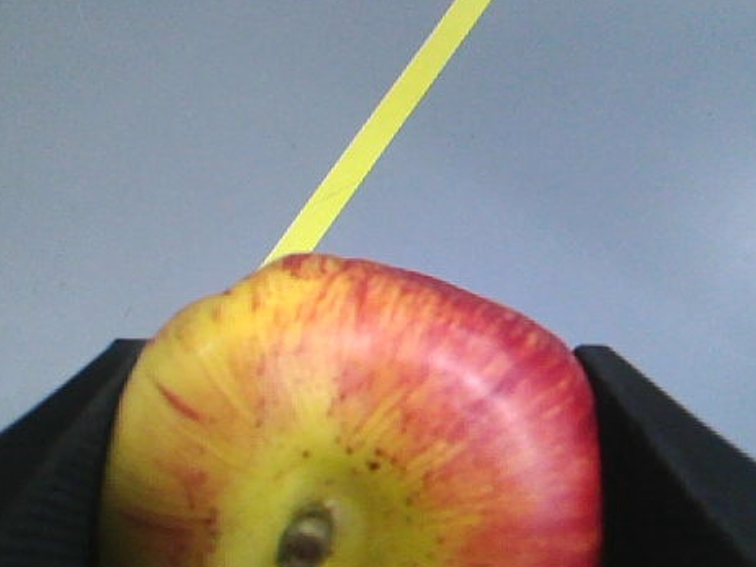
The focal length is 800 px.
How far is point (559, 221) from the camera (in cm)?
122.4
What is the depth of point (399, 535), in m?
0.093
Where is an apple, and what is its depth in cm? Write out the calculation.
Pixel: (351, 438)
Endpoints: (113, 436), (596, 436)
Size in the image = 596 − 113 = 483 px
Real size ≈ 5.9 cm
Distance = focal length × real size ÷ size in the image = 800 × 5.9 ÷ 483 = 9.8 cm
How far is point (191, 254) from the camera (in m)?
1.281
